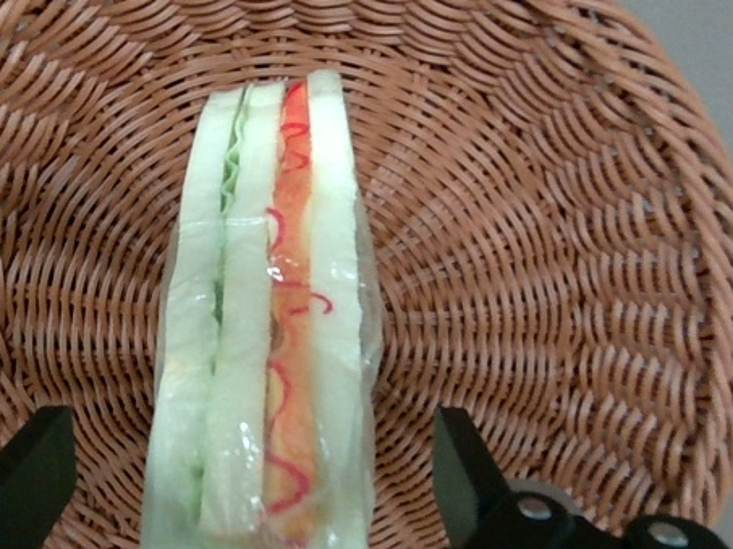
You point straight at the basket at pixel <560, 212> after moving 0.109 m right and 0.042 m up.
